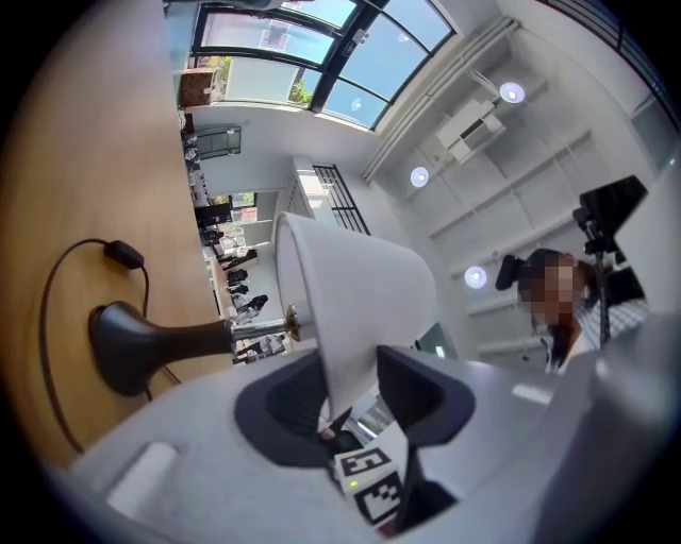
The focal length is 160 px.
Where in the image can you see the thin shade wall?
(351,298)

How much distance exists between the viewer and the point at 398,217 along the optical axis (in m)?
4.45

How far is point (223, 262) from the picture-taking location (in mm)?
5137

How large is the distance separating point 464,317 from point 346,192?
16.222 ft

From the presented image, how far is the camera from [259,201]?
425.4 cm

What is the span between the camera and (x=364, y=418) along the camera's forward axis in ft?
12.02

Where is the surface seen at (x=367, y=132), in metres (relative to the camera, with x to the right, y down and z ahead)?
(0.541, -3.622, 3.368)

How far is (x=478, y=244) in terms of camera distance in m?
3.67

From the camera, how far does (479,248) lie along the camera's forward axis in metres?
3.66

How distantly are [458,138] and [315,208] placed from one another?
3.79m

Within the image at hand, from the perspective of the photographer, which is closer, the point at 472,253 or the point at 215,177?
the point at 215,177

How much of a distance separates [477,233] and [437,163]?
7.608 feet

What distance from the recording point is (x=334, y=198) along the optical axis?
368.6 centimetres

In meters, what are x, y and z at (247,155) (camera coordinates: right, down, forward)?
(-2.153, -2.516, 2.695)

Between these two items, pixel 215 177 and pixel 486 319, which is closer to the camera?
pixel 215 177

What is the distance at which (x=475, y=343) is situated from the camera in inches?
152.78

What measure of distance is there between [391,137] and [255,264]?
21.308 feet
